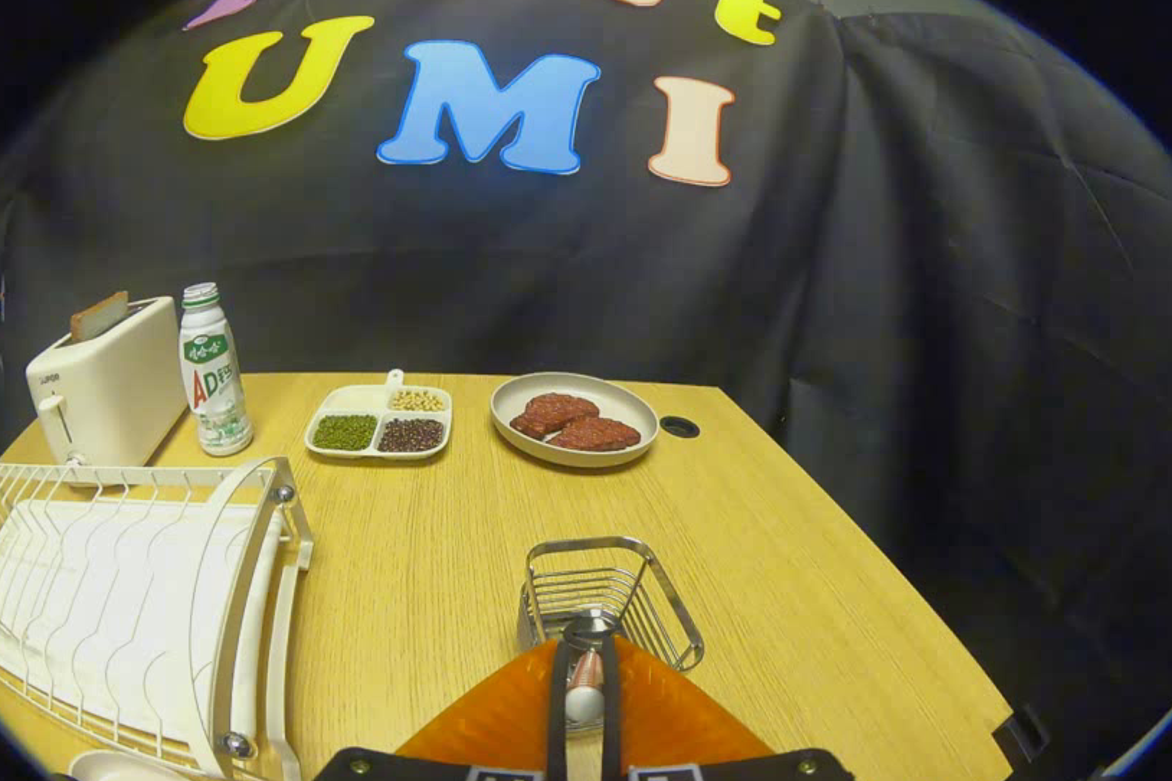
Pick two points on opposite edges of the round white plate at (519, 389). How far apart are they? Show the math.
True size ≈ 20.7 cm
Opposite edges: (490, 403), (655, 436)
Size in the image = √((655 − 490)² + (436 − 403)²) = 168 px
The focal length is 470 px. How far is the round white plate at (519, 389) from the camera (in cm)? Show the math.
Distance from the camera = focal length × true size / size in the image = 470 × 20.7 / 168 = 57.9 cm
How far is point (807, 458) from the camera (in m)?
0.96
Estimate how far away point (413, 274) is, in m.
0.68
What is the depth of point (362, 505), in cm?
38.4
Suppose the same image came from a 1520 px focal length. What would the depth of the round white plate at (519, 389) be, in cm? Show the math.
Distance from the camera = focal length × true size / size in the image = 1520 × 20.7 / 168 = 187.3 cm
